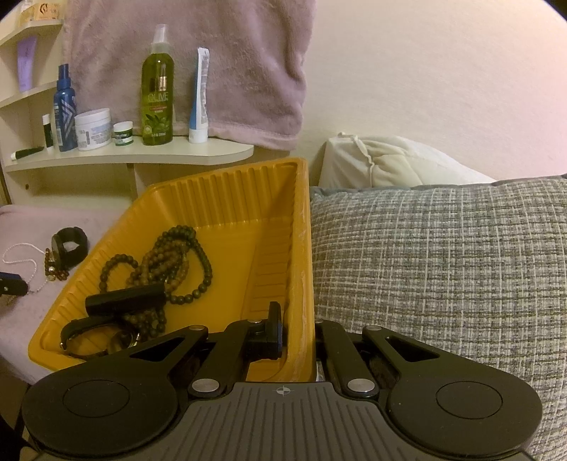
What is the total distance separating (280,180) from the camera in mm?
294

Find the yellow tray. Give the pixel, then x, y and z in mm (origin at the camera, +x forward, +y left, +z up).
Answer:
[226, 188], at (304, 69, 68)

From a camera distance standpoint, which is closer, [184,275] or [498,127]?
[184,275]

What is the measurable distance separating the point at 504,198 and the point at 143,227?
1.244 feet

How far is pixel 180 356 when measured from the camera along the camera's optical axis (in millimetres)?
64

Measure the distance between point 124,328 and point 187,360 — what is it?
161 millimetres

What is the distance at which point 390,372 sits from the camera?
6.1cm

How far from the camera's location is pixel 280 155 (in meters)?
0.393

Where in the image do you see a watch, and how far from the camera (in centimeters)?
(92, 337), 16.7 centimeters

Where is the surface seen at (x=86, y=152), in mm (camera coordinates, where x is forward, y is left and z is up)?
(295, 293, 139)

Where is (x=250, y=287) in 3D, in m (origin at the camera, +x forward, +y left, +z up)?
(0.232, 0.031, -0.036)

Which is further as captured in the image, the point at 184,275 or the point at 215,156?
the point at 215,156

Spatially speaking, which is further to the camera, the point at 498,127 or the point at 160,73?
the point at 498,127

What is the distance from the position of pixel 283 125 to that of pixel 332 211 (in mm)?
155

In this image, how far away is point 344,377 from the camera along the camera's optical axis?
59 mm

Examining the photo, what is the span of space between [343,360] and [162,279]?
0.208m

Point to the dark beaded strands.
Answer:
[178, 255]

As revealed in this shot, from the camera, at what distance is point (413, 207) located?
23.1 cm

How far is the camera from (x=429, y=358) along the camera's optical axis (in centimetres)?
6.2

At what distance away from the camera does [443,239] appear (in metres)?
0.195
